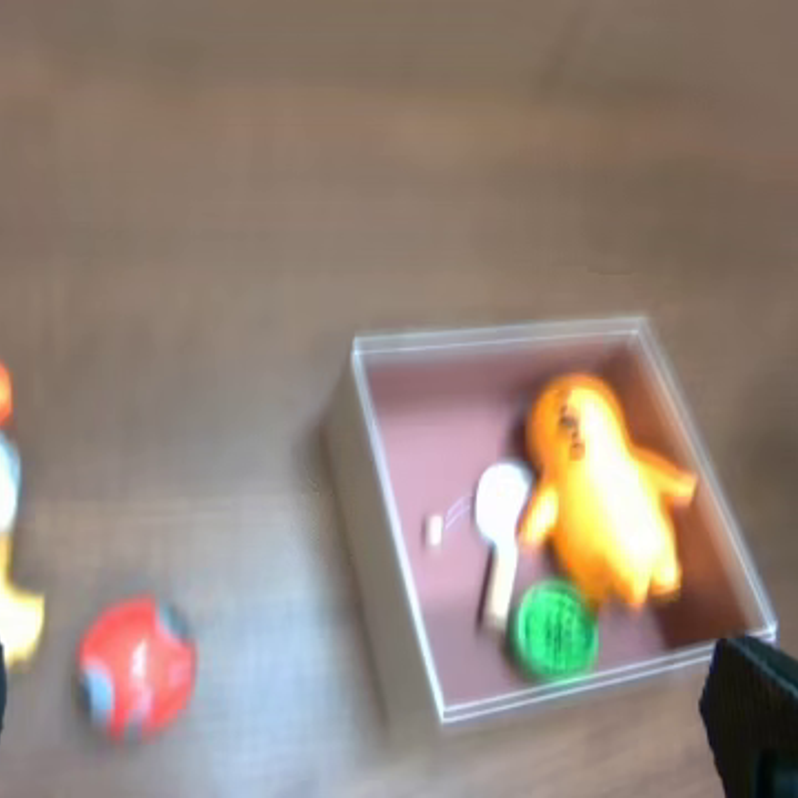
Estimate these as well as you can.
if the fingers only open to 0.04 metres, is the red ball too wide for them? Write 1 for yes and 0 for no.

1

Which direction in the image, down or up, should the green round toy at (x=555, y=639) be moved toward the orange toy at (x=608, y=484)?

up

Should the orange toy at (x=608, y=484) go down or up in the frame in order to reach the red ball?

down

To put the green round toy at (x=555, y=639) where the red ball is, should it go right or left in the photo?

left

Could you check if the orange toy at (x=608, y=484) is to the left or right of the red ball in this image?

right

